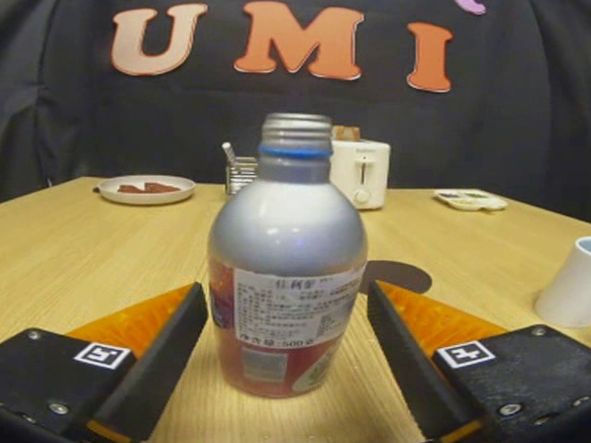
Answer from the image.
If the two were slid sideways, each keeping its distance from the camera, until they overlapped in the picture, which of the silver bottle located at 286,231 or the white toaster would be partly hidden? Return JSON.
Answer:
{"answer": "the white toaster"}
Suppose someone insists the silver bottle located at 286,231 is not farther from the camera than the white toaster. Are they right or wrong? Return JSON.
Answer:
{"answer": "right"}
